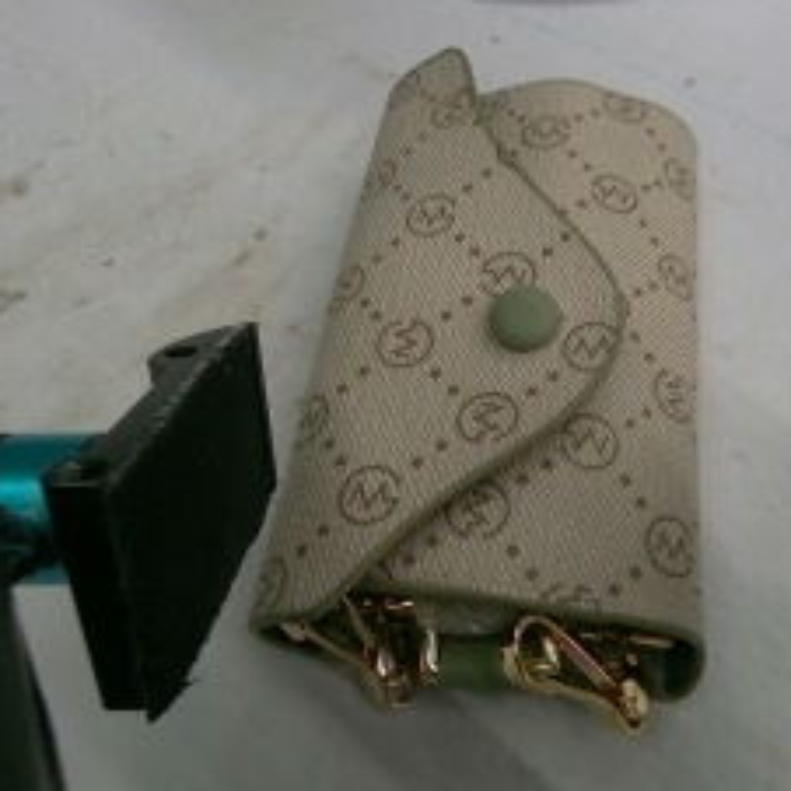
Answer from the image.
**Question:** Does the beige monogrammed key pouch surpass 4 inches in width?
**Answer:** no

**Question:** From this vantage point, how far off is the beige monogrammed key pouch in inches? Tell me briefly.
**Answer:** Around 4 inches.

